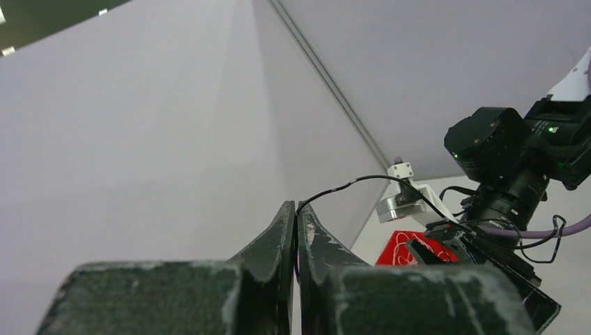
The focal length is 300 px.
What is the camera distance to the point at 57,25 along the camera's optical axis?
2679 mm

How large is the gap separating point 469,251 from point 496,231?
0.051 m

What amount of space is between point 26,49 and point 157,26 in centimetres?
27.8

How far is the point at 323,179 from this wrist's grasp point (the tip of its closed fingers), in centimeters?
85.9

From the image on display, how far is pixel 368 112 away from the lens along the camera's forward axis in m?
1.083

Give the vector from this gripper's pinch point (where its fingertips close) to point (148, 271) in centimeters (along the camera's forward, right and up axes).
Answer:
(-11.6, -1.5, 0.7)

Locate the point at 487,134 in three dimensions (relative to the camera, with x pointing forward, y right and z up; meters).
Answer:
(0.290, 0.181, 0.033)

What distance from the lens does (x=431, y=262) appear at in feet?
1.111

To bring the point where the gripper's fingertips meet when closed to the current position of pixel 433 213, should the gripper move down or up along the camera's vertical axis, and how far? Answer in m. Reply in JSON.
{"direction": "down", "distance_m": 0.029}

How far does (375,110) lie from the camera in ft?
3.481

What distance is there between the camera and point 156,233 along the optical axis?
692 millimetres

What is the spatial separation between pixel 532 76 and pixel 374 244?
60.7cm

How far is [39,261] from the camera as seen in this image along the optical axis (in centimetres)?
57.1

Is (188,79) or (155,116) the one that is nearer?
(155,116)

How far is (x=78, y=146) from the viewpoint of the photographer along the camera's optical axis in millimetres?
637

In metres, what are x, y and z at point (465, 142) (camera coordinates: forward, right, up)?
(0.299, 0.165, 0.026)

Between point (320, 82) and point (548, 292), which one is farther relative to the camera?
point (320, 82)

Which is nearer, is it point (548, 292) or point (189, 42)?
point (548, 292)

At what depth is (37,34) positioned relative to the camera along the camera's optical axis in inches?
102.11

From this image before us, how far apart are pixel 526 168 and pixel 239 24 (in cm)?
85.9

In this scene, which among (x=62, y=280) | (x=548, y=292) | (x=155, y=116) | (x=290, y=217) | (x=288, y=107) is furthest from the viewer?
(x=288, y=107)

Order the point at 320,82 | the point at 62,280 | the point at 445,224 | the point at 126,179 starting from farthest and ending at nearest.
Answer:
the point at 320,82
the point at 126,179
the point at 62,280
the point at 445,224

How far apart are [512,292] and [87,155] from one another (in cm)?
77.9

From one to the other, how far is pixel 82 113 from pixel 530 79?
1049 mm

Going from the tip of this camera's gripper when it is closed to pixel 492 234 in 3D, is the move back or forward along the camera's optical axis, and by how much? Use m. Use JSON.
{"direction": "forward", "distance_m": 0.140}

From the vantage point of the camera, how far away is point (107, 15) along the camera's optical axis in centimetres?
70.9

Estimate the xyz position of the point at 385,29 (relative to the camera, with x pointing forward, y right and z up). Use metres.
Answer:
(0.851, 0.242, 0.394)
